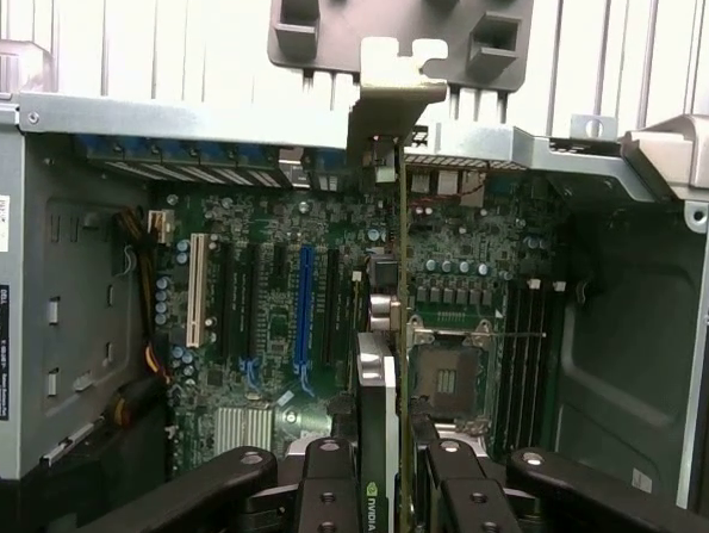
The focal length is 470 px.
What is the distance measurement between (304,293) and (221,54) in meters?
0.201

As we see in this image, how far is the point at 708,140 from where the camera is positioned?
221mm

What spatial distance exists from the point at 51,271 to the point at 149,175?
10.2cm

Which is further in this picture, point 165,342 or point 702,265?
point 165,342

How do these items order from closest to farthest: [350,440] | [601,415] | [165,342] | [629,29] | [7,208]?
[350,440] → [7,208] → [601,415] → [165,342] → [629,29]

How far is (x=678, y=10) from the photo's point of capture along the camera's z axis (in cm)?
38.5

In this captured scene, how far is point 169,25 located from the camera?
36.7 centimetres

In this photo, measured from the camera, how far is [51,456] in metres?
0.241

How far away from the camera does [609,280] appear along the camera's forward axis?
32.1 centimetres

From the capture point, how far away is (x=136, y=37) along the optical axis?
1.200ft

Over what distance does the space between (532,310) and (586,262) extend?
0.054 meters

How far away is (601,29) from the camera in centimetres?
38.4

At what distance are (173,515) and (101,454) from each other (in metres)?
0.216

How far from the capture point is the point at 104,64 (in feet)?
1.199

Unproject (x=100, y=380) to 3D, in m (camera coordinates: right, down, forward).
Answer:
(-0.161, 0.073, 0.295)

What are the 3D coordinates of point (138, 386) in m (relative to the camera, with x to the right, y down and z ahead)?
(-0.141, 0.079, 0.304)

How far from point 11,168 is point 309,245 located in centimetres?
19.5

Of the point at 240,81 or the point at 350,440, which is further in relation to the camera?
the point at 240,81

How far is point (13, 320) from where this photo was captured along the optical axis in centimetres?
21.4

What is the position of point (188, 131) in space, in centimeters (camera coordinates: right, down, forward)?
(-7.4, -6.0, 20.9)

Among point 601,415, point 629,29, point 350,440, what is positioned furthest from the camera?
point 629,29

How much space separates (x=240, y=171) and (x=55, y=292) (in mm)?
116

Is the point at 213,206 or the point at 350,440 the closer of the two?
the point at 350,440
